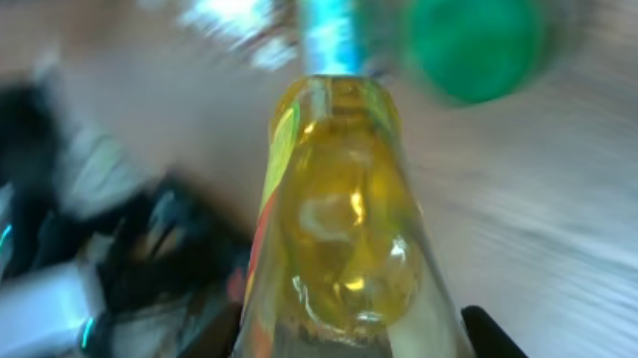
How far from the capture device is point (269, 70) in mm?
464

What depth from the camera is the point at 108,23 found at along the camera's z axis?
69.8 centimetres

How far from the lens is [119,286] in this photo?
506 millimetres

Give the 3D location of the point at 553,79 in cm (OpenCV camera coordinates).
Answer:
(13.3, -5.6, 26.8)

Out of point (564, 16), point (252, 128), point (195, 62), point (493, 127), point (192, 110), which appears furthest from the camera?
point (192, 110)

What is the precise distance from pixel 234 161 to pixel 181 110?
0.111 meters

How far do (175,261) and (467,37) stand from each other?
416mm

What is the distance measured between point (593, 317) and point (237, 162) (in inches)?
15.07

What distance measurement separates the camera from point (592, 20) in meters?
0.243

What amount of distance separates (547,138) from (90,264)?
426 mm

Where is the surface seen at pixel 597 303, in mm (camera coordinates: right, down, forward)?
(170, 76, 294)

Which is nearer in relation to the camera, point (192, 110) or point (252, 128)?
point (252, 128)

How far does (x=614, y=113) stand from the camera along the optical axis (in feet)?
0.821

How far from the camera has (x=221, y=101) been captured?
54.5cm

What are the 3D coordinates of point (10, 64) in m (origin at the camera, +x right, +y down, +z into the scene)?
(-0.528, -0.199, 0.901)

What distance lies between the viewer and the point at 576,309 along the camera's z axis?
1.004 ft

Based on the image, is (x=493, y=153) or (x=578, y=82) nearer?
(x=578, y=82)

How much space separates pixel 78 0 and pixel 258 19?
1.575 ft

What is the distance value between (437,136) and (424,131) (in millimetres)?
12

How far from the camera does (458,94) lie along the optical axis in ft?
0.718

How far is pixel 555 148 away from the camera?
0.282 metres

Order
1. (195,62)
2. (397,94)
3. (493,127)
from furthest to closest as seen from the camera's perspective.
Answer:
(195,62) > (397,94) > (493,127)

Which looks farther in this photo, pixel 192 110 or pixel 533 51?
pixel 192 110
